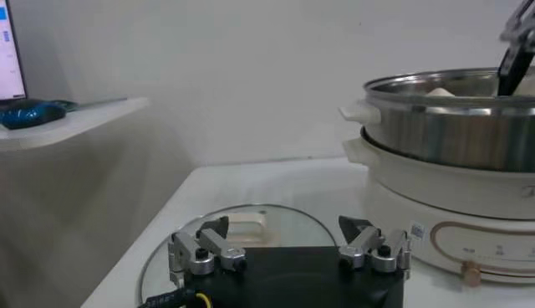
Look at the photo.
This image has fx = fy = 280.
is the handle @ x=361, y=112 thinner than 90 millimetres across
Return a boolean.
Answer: True
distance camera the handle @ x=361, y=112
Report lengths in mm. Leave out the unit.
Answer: 364
